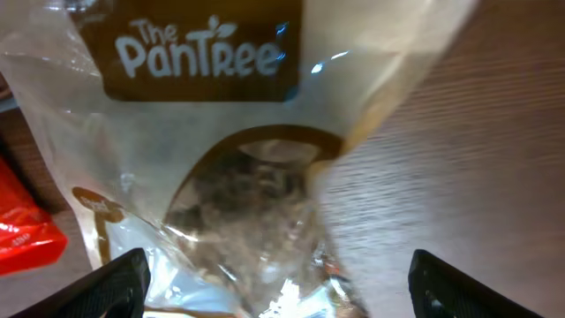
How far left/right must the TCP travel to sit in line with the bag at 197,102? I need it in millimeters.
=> 28 millimetres left
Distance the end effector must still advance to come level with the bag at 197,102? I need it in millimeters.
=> 25 millimetres
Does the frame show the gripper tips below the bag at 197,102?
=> yes
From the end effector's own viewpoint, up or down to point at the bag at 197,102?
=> up
